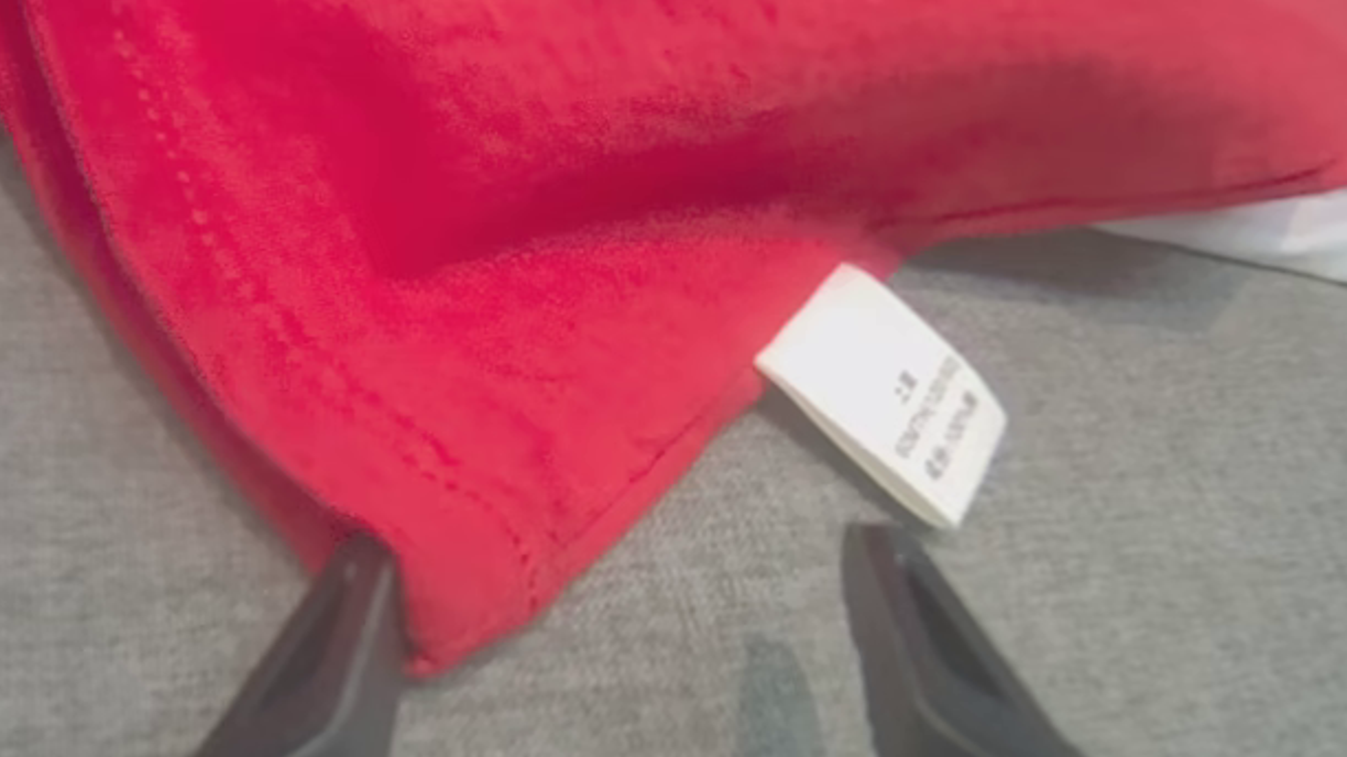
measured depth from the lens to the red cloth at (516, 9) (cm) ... 11.6
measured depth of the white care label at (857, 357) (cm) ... 13.7
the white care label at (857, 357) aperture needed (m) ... 0.031
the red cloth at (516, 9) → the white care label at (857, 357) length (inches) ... 2.3
